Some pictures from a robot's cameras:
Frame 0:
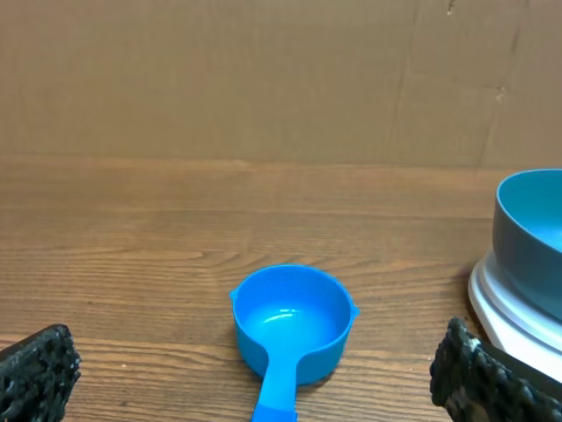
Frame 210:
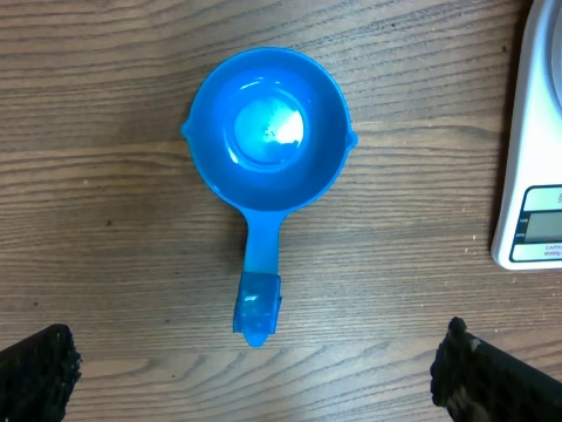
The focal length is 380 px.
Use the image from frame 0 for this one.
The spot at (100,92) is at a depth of 57 centimeters.
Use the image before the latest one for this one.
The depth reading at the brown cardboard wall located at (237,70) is 56 centimeters.
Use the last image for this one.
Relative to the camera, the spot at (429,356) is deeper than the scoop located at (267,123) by 6 centimeters.
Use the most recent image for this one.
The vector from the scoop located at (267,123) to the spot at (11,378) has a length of 20 centimeters.
